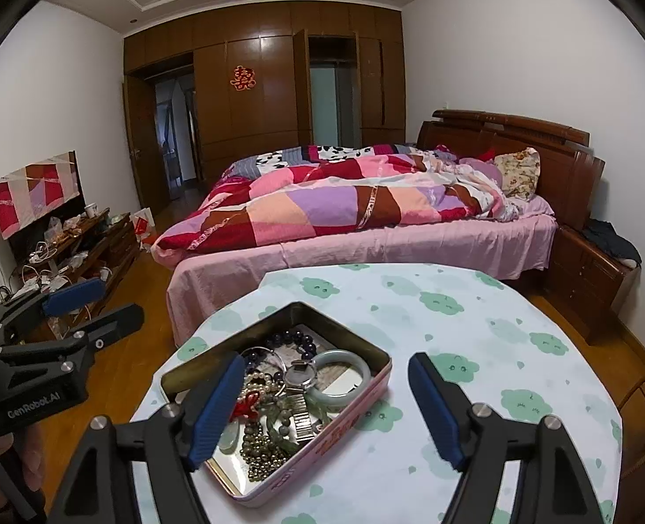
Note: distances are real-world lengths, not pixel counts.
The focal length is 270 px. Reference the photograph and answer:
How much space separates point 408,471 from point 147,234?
3.098 m

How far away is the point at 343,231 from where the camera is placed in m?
0.968

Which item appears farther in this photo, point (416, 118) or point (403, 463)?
point (416, 118)

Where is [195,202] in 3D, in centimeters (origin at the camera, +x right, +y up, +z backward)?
(-178.3, 86.5, -345.7)

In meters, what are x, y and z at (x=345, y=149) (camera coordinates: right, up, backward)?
(0.196, 0.970, -2.176)

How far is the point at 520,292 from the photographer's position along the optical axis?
4.189ft

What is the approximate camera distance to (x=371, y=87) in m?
2.855

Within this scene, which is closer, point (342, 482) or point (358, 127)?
point (342, 482)

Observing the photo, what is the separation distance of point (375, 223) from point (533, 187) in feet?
3.804

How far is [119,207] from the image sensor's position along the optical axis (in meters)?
2.295

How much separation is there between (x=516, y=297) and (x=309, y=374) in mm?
360

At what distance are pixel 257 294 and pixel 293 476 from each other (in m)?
0.285

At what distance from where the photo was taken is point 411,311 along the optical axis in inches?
14.37

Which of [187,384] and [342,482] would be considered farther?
[187,384]

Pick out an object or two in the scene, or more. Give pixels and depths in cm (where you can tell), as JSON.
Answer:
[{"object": "jade bangle", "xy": [340, 373]}, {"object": "red cord", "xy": [246, 406]}, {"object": "bronze bead strand", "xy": [261, 452]}, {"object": "wooden nightstand", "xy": [591, 272]}, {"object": "round table", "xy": [464, 338], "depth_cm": 30.9}, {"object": "dark bead bracelet", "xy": [296, 338]}]

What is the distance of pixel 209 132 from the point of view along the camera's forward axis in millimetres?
2773

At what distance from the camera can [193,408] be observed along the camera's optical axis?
0.072m

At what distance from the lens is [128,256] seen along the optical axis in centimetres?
181.1
